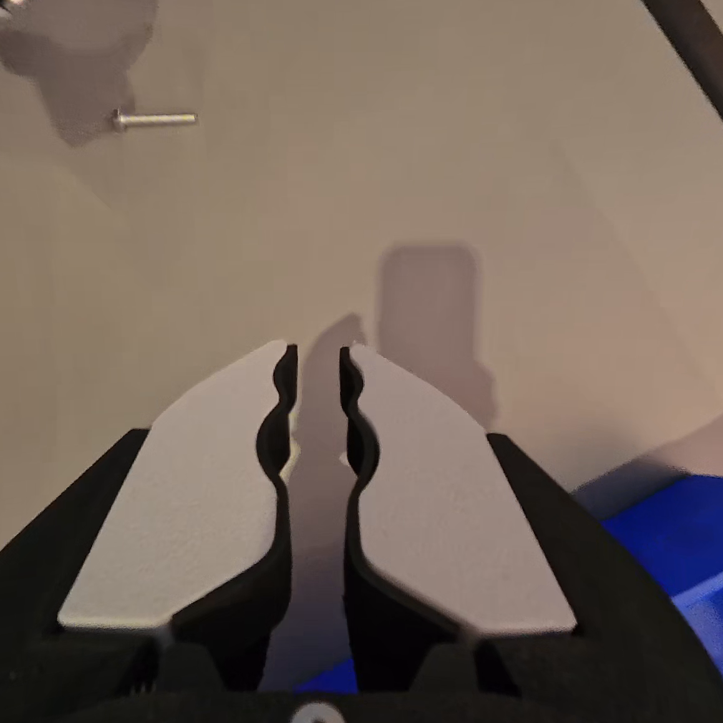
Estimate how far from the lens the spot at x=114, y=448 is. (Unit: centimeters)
8.5
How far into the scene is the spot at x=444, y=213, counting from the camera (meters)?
0.275
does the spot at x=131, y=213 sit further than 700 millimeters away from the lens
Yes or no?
no
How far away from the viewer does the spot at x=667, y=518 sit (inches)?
8.9
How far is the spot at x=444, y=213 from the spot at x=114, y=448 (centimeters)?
22.8
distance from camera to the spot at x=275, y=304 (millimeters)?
272
